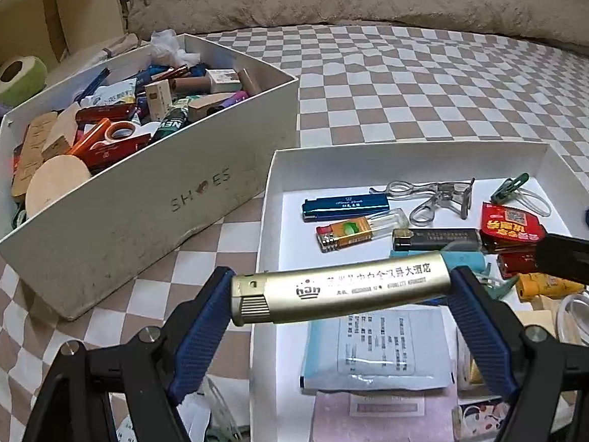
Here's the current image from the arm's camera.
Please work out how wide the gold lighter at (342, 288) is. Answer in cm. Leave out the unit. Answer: 1.8
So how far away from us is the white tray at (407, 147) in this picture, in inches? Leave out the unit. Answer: 11.8
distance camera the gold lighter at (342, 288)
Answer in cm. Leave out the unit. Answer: 10.4
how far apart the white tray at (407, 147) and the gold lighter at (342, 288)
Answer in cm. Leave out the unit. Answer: 21.9
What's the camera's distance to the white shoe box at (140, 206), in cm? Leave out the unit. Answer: 20.5
